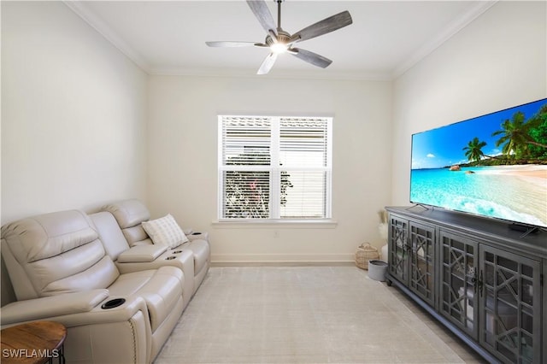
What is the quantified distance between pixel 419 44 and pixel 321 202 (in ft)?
8.04

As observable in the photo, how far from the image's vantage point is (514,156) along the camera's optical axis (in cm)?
187

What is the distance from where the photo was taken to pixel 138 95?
3.77 metres

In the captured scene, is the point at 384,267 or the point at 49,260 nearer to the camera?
the point at 49,260

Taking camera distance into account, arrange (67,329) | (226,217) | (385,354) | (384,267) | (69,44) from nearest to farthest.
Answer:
(67,329) → (385,354) → (69,44) → (384,267) → (226,217)

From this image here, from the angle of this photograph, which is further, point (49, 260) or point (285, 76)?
point (285, 76)

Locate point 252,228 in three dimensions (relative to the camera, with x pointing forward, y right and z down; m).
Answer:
(4.12, -0.32, 0.72)

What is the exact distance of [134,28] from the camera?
2.91 metres

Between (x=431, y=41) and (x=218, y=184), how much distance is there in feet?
10.8

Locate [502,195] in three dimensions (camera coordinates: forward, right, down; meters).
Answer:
(1.92, 1.63, 0.09)

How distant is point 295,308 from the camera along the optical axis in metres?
2.73

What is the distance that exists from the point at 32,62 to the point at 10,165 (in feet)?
2.63

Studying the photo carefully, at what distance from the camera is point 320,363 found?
1920 millimetres

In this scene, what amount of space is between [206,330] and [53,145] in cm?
204

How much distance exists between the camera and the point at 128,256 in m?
2.51

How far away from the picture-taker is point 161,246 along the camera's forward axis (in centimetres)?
275

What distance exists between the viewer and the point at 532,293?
1521mm

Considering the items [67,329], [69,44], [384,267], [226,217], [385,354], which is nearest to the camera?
[67,329]

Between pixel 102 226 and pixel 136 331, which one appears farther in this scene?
pixel 102 226

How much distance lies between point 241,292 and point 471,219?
241cm

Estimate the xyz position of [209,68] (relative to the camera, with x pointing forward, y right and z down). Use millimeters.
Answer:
(3947, -936, -1664)

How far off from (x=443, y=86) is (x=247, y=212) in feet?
9.90

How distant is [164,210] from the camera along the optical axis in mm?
4074
